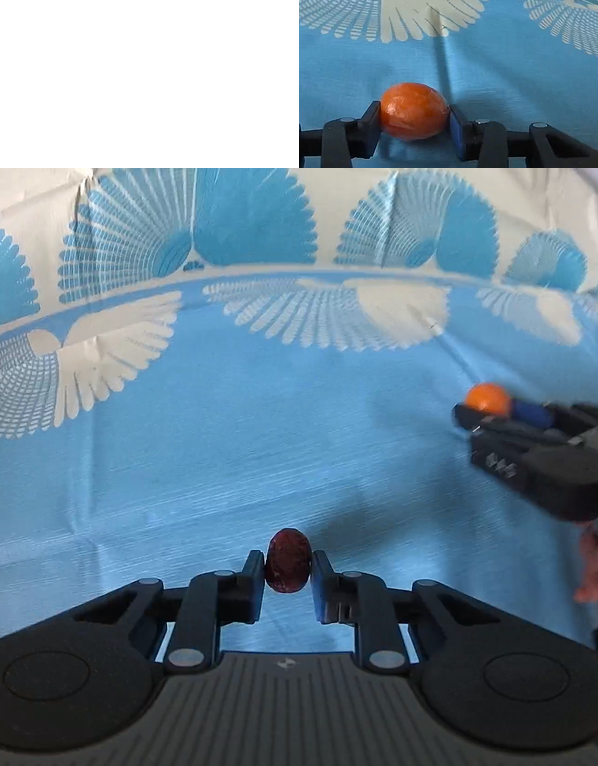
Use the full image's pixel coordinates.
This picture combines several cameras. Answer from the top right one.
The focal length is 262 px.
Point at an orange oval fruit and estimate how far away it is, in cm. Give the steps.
Position in the image: (414, 107)
Edge pixels: (414, 82), (414, 140)
Size in the image = 140 - 82 = 58 px
True size ≈ 2.9 cm
Distance = focal length × true size / size in the image = 262 × 2.9 / 58 = 13.1 cm
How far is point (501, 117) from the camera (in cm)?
16.5
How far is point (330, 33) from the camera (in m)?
0.222
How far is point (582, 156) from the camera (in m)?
0.065
